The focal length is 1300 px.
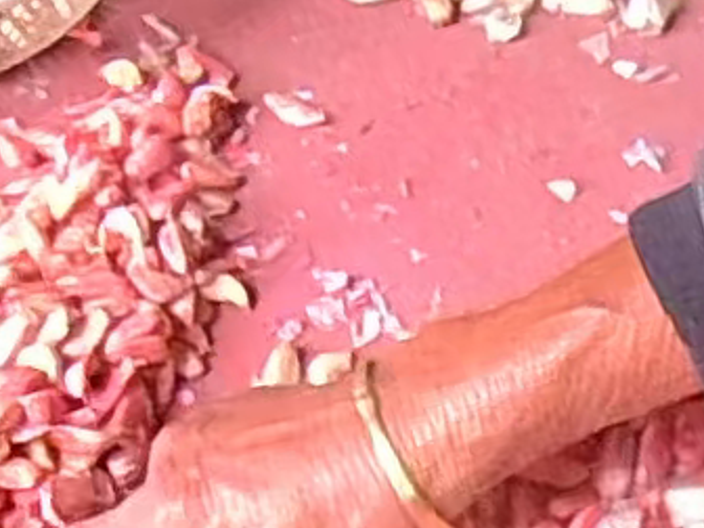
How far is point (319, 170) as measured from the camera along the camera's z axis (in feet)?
1.86

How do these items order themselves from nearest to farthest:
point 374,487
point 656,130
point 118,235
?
point 374,487
point 118,235
point 656,130

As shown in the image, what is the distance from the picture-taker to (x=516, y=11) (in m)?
0.63

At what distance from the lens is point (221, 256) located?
1.738 feet

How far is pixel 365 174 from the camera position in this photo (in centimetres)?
56.7

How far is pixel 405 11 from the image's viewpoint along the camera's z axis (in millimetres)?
628

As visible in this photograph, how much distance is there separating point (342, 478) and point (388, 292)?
0.16 m

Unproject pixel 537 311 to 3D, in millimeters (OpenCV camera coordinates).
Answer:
(51, 13, 371)

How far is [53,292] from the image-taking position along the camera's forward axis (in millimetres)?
475

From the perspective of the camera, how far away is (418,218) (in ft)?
1.82

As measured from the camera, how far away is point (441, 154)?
0.58m

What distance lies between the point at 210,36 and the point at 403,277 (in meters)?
0.16

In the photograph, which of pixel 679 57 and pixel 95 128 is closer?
pixel 95 128

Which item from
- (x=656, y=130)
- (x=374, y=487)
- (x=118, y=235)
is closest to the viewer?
(x=374, y=487)

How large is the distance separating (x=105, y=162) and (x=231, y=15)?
0.14m

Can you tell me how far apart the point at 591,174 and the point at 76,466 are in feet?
0.86

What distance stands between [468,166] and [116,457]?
210 mm

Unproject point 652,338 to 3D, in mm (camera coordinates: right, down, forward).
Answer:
(79, 19, 357)

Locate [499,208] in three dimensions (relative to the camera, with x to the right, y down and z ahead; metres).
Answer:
(0.062, -0.024, 0.561)

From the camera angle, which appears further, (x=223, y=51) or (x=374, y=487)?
(x=223, y=51)

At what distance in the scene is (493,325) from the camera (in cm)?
37.7

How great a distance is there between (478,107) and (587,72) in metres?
0.06

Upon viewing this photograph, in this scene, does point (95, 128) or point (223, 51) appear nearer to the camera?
point (95, 128)
